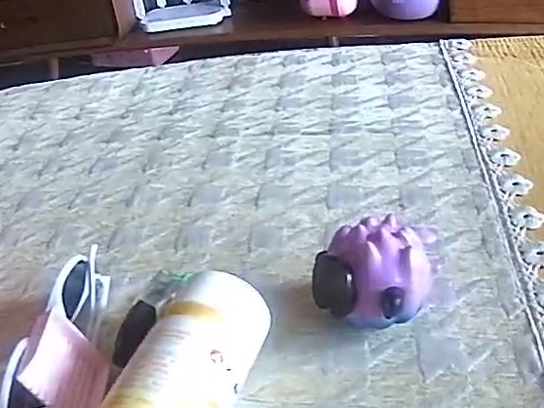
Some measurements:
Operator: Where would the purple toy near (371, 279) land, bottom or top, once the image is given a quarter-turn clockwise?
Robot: Bottom
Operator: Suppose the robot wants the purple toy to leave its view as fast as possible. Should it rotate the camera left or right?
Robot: Left
